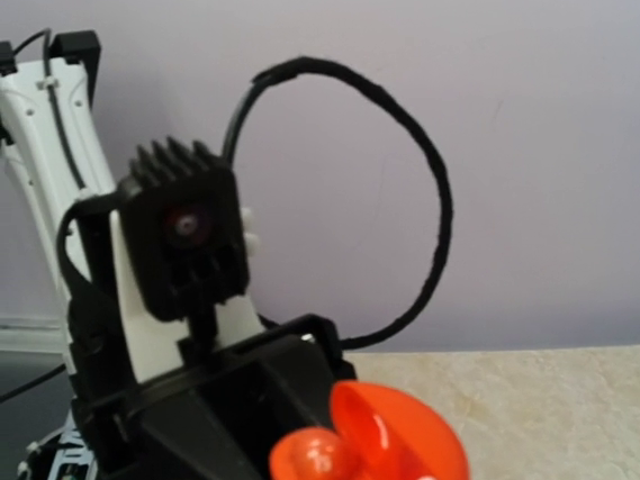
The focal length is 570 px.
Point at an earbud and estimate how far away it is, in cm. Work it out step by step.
Position in the image: (326, 463)
Opposite edges: (296, 471), (353, 451)
Size in the image = √((353 − 296)² + (471 − 451)²) = 60 px
Real size ≈ 1.4 cm
Distance = focal length × real size / size in the image = 570 × 1.4 / 60 = 13.3 cm
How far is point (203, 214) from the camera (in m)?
0.16
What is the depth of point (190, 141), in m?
0.58
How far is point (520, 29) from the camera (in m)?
0.56
